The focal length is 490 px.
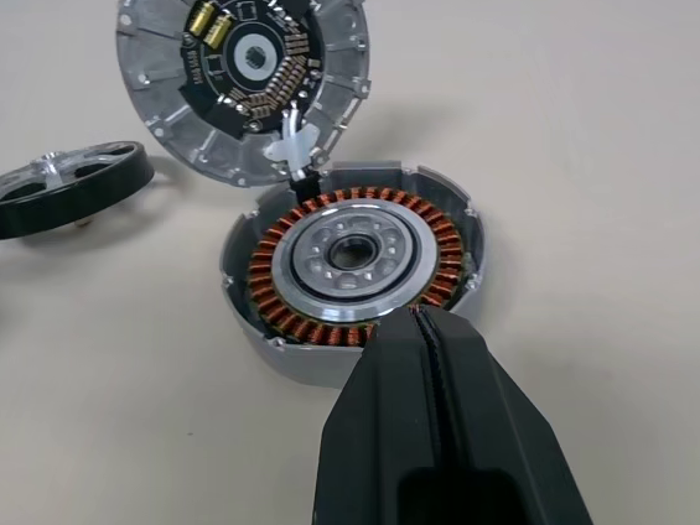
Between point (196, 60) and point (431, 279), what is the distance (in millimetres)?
111

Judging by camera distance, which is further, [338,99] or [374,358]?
[338,99]

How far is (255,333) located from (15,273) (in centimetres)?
14.9

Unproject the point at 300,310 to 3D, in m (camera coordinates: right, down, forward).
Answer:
(-0.016, 0.016, 0.162)

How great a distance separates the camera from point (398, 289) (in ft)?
0.531

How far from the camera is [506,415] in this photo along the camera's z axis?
6.5 centimetres

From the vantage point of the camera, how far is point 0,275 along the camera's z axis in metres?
0.228

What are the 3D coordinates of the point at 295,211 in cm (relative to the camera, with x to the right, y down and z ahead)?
(-2.2, -2.0, 19.7)

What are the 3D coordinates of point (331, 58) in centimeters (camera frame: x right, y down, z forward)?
(-0.7, -8.0, 19.1)

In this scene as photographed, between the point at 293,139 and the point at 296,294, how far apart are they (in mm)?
65

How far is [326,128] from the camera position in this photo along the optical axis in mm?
200

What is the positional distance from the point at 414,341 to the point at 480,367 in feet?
0.036

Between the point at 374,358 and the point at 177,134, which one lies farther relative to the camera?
the point at 177,134

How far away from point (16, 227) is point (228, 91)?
11.1cm

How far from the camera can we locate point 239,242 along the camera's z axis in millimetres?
185

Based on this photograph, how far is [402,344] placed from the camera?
0.076 m

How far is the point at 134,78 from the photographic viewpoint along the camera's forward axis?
159mm

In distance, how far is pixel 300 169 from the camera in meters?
0.198

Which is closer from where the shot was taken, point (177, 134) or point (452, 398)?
point (452, 398)

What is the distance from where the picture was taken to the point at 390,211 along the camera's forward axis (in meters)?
0.186
